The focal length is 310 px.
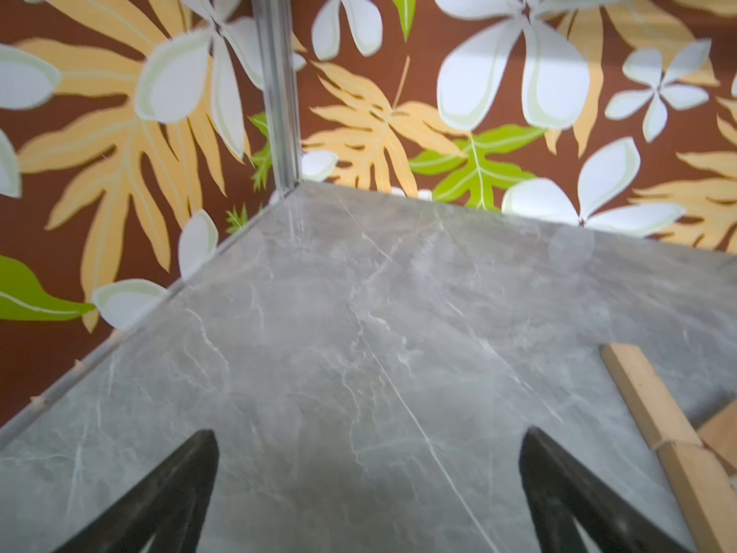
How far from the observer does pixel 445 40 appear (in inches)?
15.61

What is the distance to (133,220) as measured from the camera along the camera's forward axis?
30.5 cm

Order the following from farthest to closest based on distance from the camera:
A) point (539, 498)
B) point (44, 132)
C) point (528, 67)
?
point (528, 67) → point (44, 132) → point (539, 498)

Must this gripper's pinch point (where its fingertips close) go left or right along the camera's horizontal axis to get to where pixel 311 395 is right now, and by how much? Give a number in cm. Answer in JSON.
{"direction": "left", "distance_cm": 4.1}

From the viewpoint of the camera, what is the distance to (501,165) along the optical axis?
0.459m

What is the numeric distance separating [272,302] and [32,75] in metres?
0.223

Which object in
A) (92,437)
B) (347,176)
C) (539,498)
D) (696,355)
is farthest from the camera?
(347,176)

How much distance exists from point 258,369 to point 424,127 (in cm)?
39.1

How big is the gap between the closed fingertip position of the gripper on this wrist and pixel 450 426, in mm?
138

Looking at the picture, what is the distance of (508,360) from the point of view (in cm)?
25.6

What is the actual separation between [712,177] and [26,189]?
0.710 meters

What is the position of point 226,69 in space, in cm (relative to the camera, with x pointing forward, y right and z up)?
(37.9, -17.5, 24.0)

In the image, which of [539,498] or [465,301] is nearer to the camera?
[539,498]

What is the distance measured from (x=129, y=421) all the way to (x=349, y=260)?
22.6cm

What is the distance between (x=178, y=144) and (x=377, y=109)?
275 millimetres

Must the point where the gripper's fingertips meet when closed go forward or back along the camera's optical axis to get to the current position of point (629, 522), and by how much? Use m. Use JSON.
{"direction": "back", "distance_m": 0.034}

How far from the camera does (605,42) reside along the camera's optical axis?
0.356m

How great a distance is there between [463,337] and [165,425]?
0.761 feet

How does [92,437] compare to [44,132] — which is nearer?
[92,437]

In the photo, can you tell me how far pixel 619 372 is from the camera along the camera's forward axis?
240mm

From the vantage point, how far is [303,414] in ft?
0.704

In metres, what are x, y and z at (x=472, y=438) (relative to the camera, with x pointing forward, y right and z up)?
(0.208, 0.069, -0.101)

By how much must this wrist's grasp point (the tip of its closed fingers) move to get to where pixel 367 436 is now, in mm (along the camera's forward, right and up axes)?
(110, 0, -49)

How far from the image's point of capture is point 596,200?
44.9 centimetres

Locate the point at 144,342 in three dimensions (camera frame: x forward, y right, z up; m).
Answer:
(0.254, -0.184, -0.050)

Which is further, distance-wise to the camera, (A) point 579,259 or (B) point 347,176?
(B) point 347,176

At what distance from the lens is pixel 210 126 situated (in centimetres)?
37.5
